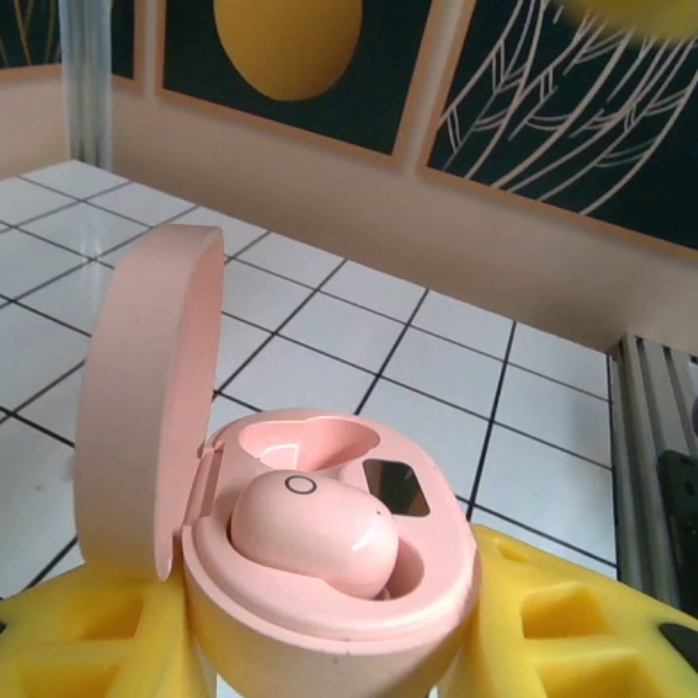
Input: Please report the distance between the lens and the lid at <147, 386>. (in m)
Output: 0.055 metres
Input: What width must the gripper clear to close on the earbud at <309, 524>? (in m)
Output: 0.013 metres
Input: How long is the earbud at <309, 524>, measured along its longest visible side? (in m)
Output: 0.021 metres
